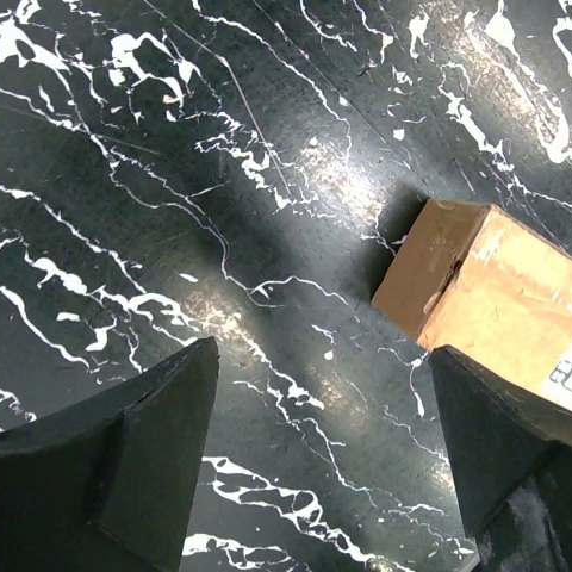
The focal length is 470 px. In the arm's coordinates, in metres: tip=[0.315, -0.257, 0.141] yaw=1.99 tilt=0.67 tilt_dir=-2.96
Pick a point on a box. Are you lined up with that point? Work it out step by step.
Box: at (476, 285)
Spot straight below the gripper: (288, 276)
Error right in the image: about 0.077 m
Error up in the image: about 0.009 m
Image right, in the arm's axes = (cos(yaw), sin(yaw)) = (cos(1.99), sin(1.99)) = (-0.407, 0.913)
Image up, in the arm's axes = (-sin(yaw), cos(yaw)) = (-0.913, -0.407)
Move = error right * image right + error up * image up = 0.077 * (-0.407, 0.913) + 0.009 * (-0.913, -0.407) = (-0.040, 0.067) m
Goal = tip + move = (0.315, -0.257) + (-0.040, 0.067) = (0.275, -0.190) m
Distance to move = sqrt((-0.040)^2 + 0.067^2) = 0.078 m
Lined up (within 0.02 m)? 0.078 >= 0.02, so no
